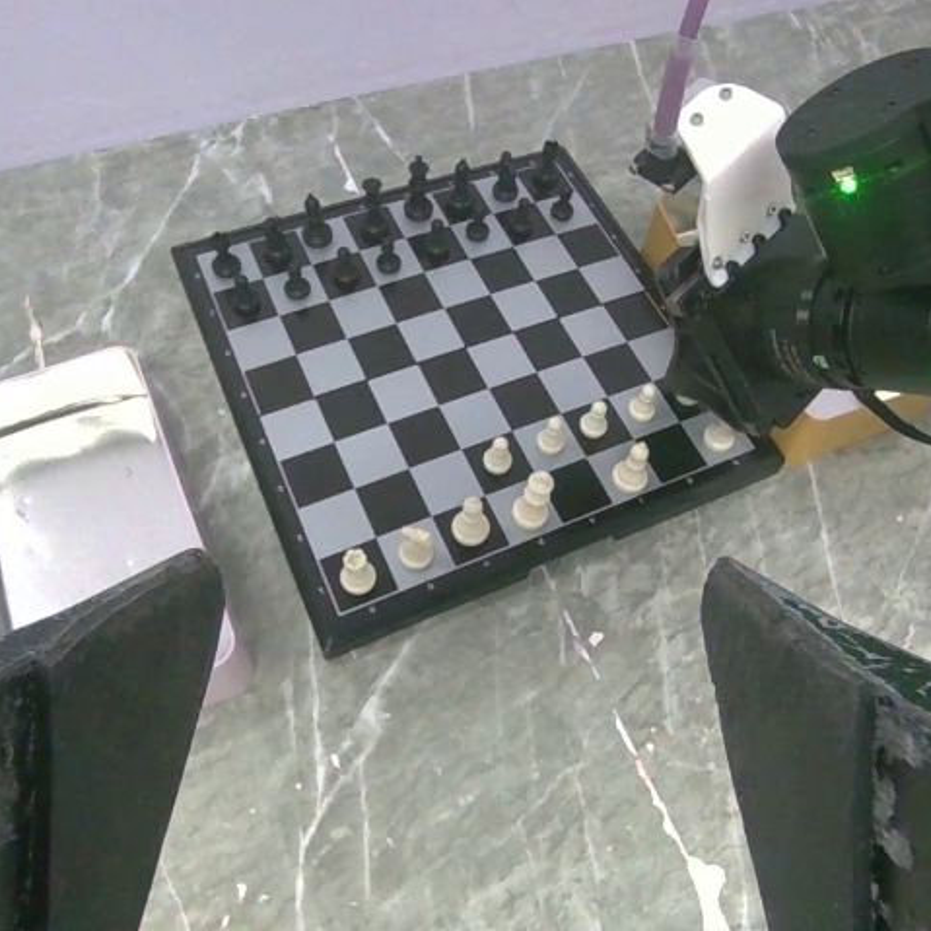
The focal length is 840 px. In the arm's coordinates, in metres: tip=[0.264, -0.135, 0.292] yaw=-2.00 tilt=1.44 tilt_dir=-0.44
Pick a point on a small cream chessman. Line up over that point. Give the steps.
Small cream chessman: at (354, 562)
Spot straight below the gripper: (424, 822)
Offset right in the picture ~ -0.041 m
Offset up in the picture ~ 0.111 m
Picture right, in the arm's axes = (cos(yaw), sin(yaw)) = (cos(-2.00), sin(-2.00)) = (-0.416, -0.909)
Picture up, in the arm's axes = (-sin(yaw), cos(yaw)) = (0.909, -0.416)
Move = offset right * picture right + offset up * picture up = -0.041 * (-0.416, -0.909) + 0.111 * (0.909, -0.416) = (0.118, -0.009) m
Target = tip + move = (0.264, -0.135) + (0.118, -0.009) = (0.382, -0.144) m
Distance to move = sqrt(0.118**2 + (-0.009)**2) = 0.118 m
Lined up before moving (within 0.02 m)? 0.118 >= 0.02, so no
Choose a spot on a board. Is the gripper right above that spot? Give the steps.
Board: at (383, 376)
Spot straight below the gripper: (424, 822)
Offset right in the picture ~ -0.037 m
Offset up in the picture ~ 0.239 m
Picture right, in the arm's axes = (cos(yaw), sin(yaw)) = (cos(-2.00), sin(-2.00)) = (-0.416, -0.909)
Picture up, in the arm's axes = (-sin(yaw), cos(yaw)) = (0.909, -0.416)
Move = offset right * picture right + offset up * picture up = -0.037 * (-0.416, -0.909) + 0.239 * (0.909, -0.416) = (0.233, -0.066) m
Target = tip + move = (0.264, -0.135) + (0.233, -0.066) = (0.497, -0.201) m
Distance to move = sqrt(0.233**2 + (-0.066)**2) = 0.242 m
Lined up (within 0.02 m)? 0.242 >= 0.02, so no
